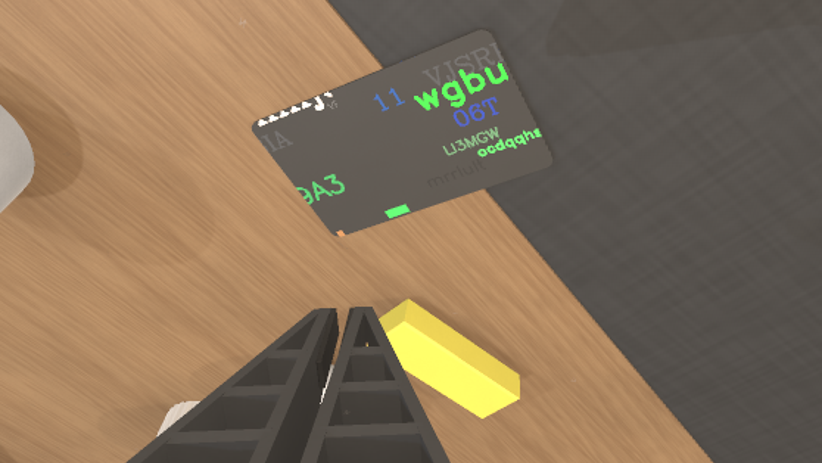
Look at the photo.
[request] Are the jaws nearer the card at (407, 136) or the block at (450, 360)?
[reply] card
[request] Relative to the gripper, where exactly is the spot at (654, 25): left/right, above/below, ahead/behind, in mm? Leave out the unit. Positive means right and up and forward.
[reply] (78, 39, 84)
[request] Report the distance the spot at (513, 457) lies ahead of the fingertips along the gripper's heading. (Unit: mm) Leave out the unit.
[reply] 142
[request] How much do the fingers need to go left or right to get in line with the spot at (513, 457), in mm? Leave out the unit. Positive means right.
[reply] 47
